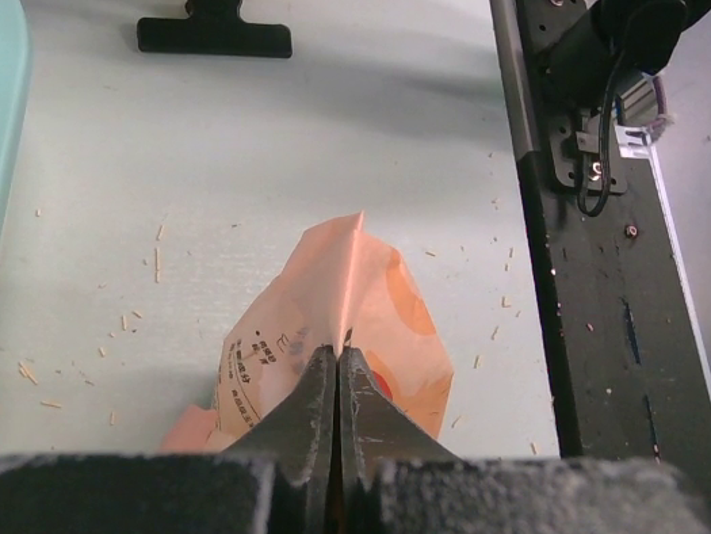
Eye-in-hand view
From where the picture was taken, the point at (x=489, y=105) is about 0.424 m away.
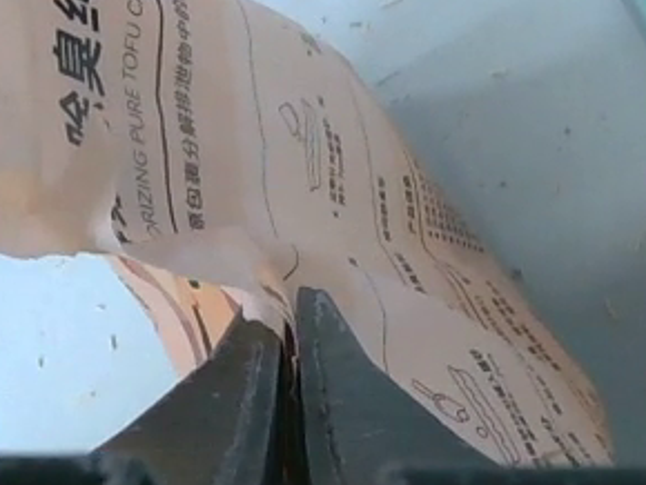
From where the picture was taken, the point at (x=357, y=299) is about 0.168 m away.
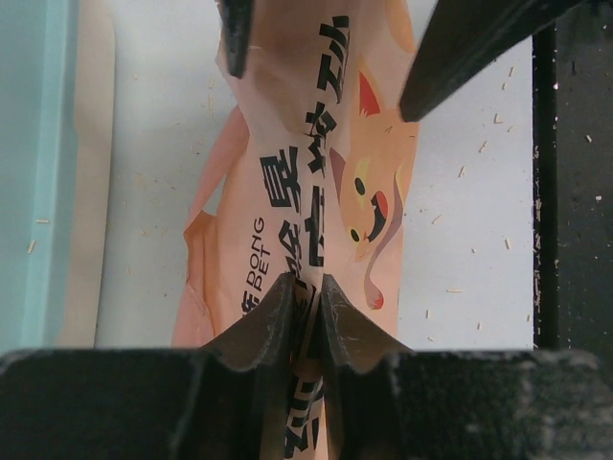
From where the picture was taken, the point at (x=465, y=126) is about 0.292 m away.
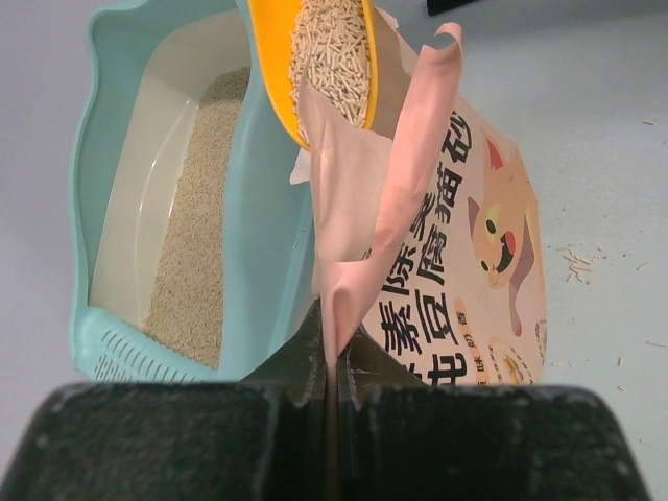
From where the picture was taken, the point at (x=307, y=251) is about 0.348 m away.
